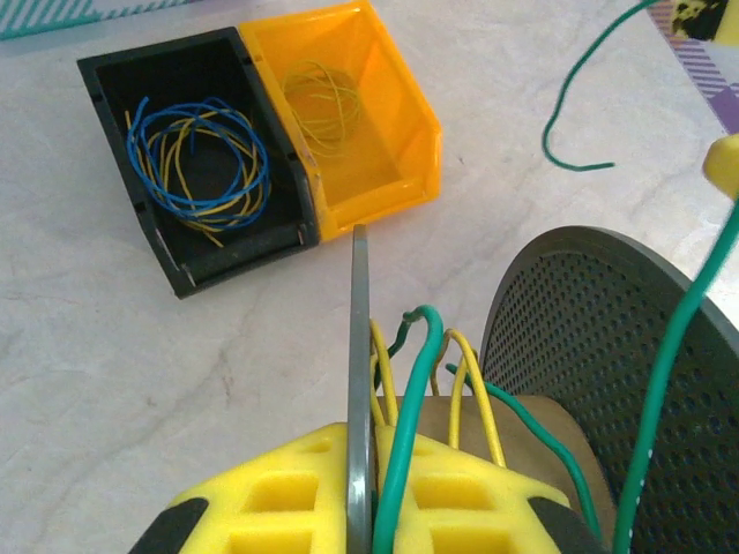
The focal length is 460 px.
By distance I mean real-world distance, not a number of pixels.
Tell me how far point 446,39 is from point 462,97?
0.07 metres

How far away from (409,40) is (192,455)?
460 millimetres

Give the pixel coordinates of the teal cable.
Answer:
[402,427]

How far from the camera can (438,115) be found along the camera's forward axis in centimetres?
47.5

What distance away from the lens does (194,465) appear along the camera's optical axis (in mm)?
341

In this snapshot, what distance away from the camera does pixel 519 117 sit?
19.62 inches

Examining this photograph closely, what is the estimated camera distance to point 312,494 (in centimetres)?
6.9

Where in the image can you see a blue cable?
[196, 157]

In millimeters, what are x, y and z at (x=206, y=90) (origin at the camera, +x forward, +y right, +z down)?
(386, -134, -161)

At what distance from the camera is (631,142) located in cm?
52.5

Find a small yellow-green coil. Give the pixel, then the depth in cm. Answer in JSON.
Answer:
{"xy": [323, 104], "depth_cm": 43.7}

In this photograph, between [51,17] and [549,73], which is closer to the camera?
[51,17]

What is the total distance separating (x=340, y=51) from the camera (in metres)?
0.42

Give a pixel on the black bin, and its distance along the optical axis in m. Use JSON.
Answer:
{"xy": [116, 150], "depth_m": 0.312}

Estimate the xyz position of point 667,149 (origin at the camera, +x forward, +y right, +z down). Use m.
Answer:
(0.536, 0.364, -0.154)

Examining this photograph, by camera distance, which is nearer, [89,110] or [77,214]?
[77,214]

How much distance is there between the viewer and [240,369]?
367 mm

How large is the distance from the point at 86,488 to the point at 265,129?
0.30 metres

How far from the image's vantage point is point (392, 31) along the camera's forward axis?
1.615ft

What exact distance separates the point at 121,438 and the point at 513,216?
1.314 ft

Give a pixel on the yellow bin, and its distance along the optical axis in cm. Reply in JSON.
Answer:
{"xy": [393, 161], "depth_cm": 44.5}

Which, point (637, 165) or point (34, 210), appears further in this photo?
point (637, 165)
